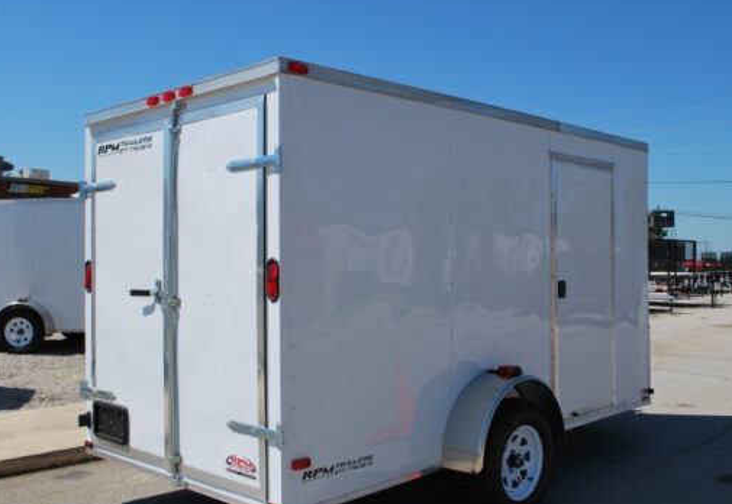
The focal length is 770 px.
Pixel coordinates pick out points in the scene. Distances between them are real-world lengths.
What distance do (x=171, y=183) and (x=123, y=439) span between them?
1716 mm

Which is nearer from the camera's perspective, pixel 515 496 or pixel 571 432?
pixel 515 496

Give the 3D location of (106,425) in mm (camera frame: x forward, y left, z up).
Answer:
(5185, 1736, -1158)

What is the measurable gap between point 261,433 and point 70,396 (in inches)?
234

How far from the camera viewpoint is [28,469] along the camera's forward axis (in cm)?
630

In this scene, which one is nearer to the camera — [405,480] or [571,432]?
[405,480]

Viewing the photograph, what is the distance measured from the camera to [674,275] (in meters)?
29.7

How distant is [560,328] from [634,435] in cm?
255

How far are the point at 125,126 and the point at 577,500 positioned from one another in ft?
13.5

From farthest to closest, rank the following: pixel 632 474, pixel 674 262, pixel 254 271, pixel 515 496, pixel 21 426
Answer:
pixel 674 262
pixel 21 426
pixel 632 474
pixel 515 496
pixel 254 271

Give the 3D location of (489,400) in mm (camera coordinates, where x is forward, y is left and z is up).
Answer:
(4882, -779, -939)

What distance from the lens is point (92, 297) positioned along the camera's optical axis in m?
5.30

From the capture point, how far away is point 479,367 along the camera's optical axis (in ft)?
17.0

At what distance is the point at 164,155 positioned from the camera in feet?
15.5

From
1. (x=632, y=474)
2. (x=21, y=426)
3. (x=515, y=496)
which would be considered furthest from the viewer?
(x=21, y=426)

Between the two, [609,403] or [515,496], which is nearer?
[515,496]

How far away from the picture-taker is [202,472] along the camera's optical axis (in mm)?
4479

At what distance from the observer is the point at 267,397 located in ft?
13.3

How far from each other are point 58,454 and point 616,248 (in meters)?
5.00

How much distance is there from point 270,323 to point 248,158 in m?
0.89

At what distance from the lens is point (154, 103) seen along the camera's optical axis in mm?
4781

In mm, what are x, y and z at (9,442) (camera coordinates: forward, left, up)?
(6816, 3132, -1673)

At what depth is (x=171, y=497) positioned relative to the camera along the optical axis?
222 inches
